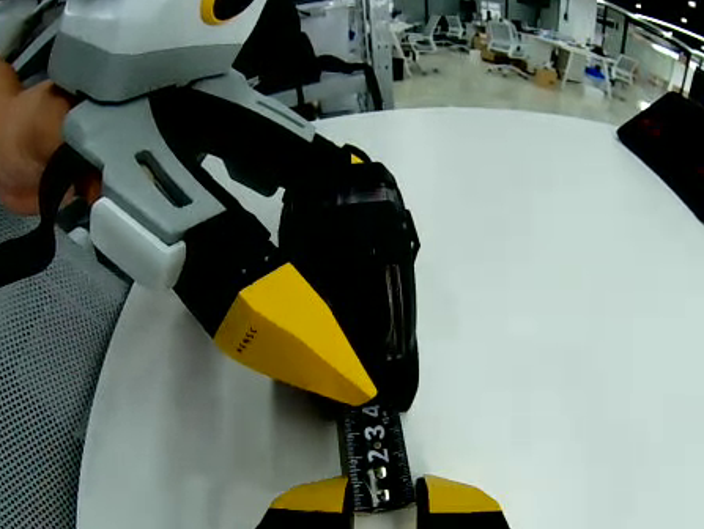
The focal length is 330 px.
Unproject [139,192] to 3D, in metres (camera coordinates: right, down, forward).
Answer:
(-0.060, -0.022, 0.079)

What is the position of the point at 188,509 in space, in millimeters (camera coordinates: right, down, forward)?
(-85, 114, 116)

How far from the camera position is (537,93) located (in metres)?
2.759

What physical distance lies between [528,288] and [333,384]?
138 mm

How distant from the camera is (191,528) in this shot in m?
0.108

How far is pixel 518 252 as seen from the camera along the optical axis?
0.653ft

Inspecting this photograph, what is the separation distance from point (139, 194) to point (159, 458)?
0.467ft

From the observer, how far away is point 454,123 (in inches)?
14.76

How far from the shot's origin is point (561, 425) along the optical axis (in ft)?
0.389

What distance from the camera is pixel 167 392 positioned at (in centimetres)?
16.7

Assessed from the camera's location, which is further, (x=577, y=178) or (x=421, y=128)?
(x=421, y=128)

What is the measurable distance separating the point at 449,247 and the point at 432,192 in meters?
0.069

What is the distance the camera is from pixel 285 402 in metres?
0.155

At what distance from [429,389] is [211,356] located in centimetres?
12.6

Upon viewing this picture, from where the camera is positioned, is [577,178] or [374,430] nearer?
[374,430]

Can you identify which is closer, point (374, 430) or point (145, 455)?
point (374, 430)

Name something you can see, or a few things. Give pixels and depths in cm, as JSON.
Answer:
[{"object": "short exposed blade", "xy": [374, 447], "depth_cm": 10.4}]

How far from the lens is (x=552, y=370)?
13.9cm
